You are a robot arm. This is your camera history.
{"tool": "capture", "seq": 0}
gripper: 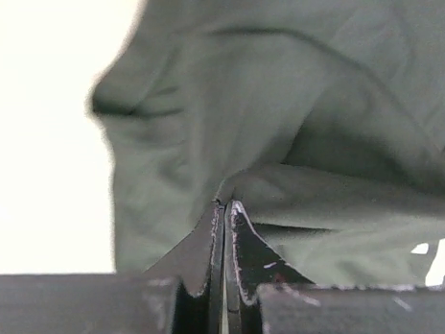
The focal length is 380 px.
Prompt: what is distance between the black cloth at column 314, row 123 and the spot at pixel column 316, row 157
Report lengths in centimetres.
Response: 2.0 cm

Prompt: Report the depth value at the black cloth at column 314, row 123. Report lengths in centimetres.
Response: 20.3 cm

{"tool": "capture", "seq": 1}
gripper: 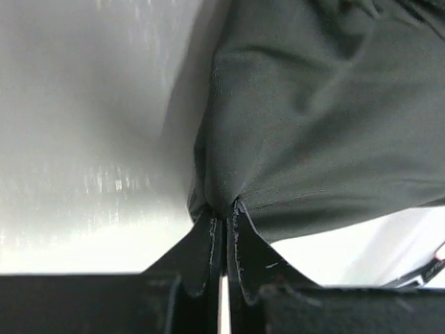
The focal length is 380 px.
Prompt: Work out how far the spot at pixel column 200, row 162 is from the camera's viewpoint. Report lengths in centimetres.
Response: 13.6 cm

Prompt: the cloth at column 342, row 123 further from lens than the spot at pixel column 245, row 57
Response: Yep

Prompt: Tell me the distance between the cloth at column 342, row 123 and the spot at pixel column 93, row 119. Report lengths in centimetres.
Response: 10.0 cm

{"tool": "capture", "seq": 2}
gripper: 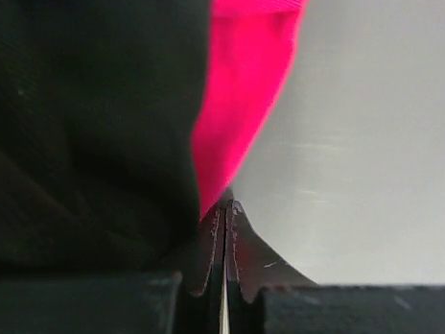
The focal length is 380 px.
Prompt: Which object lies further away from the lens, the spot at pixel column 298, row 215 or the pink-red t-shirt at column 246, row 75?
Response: The spot at pixel column 298, row 215

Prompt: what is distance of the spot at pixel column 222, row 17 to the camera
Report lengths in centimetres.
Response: 12.2 cm

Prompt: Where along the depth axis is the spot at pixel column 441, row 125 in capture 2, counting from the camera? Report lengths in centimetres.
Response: 14.7 cm

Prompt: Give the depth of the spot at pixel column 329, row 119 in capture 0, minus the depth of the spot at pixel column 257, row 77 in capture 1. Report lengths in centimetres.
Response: 7.7 cm

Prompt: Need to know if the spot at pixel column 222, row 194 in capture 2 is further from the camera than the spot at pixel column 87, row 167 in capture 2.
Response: Yep

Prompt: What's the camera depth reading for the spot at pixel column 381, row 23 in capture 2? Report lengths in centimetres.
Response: 12.8 cm

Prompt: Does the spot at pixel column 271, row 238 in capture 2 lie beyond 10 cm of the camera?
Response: Yep

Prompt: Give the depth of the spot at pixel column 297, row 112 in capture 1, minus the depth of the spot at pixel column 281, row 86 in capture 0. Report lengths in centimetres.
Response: -5.1 cm

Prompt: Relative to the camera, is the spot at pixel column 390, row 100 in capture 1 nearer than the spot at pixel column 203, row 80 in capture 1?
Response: Nope

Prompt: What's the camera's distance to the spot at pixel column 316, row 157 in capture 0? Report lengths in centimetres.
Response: 21.0 cm

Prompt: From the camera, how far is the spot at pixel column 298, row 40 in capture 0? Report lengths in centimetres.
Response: 18.0 cm

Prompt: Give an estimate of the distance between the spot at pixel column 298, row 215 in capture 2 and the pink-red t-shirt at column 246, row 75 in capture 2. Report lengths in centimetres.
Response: 6.3 cm

